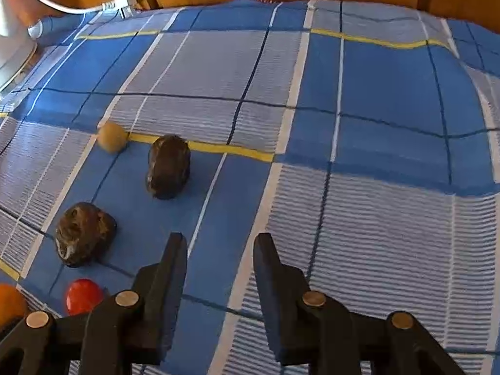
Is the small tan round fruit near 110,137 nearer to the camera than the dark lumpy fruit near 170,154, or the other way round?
dark lumpy fruit
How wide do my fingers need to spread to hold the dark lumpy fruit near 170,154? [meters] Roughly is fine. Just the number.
0.03
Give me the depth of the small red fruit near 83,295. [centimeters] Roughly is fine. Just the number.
16
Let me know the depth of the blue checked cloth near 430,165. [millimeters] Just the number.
176
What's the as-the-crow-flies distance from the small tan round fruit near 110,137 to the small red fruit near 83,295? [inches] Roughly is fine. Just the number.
5
